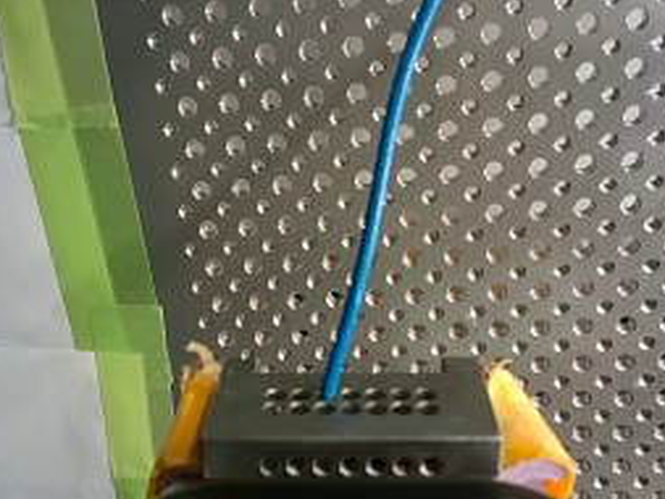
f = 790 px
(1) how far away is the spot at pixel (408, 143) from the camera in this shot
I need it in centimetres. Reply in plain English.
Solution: Maybe 36.6cm.
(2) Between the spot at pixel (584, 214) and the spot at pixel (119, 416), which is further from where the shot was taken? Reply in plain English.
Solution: The spot at pixel (119, 416).
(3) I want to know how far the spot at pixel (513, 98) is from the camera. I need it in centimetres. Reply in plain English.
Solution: It's about 35.7cm away.
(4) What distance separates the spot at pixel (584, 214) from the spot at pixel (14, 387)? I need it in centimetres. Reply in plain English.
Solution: I'd say 31.7cm.
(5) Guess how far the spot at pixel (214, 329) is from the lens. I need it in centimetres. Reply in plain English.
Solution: About 41.0cm.
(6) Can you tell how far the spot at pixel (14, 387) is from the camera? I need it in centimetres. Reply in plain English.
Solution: Estimated at 44.1cm.
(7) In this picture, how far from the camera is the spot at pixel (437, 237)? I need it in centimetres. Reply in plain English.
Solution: It's roughly 38.2cm from the lens.
